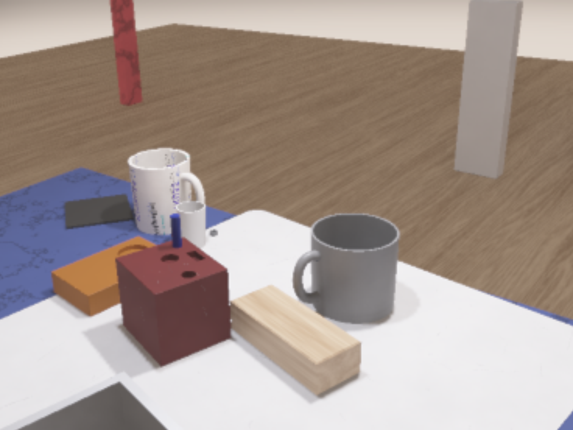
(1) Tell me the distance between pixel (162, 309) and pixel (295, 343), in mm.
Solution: 113 mm
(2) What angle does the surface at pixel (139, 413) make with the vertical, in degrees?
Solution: 1 degree
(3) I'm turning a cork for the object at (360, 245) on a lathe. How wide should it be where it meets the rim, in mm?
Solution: 78 mm
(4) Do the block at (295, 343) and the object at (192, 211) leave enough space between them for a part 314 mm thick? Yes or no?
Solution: no
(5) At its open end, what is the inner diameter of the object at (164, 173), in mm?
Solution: 67 mm
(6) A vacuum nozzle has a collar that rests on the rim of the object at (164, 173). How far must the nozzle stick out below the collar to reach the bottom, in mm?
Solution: 81 mm
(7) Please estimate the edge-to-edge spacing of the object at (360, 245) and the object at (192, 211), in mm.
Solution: 155 mm
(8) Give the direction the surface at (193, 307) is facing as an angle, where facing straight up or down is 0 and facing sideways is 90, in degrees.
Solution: 90 degrees
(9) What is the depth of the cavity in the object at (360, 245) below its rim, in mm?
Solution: 68 mm
